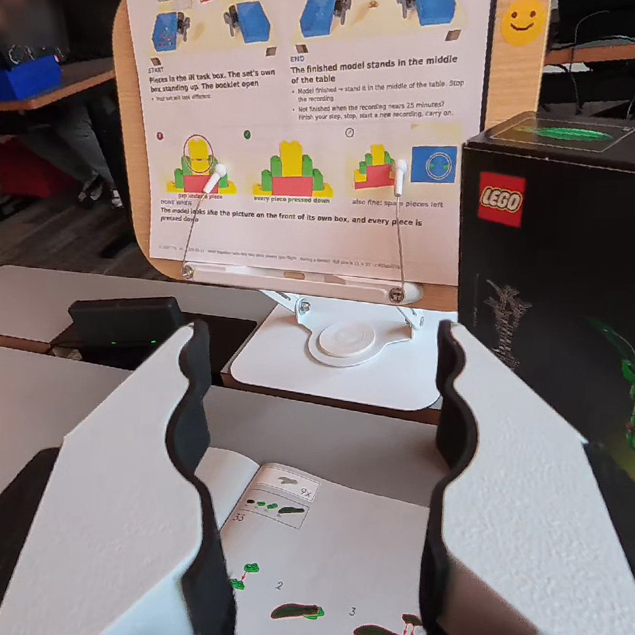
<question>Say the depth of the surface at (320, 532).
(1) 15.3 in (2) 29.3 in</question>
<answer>(1)</answer>
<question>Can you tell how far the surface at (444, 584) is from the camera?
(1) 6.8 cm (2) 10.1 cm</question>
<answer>(1)</answer>
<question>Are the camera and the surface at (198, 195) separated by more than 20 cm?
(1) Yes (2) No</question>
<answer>(1)</answer>
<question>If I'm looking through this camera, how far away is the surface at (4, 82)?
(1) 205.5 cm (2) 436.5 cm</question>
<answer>(1)</answer>
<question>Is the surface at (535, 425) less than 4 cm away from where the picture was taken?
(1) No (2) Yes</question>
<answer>(1)</answer>
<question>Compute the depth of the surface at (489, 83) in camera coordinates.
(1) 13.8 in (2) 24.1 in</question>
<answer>(1)</answer>
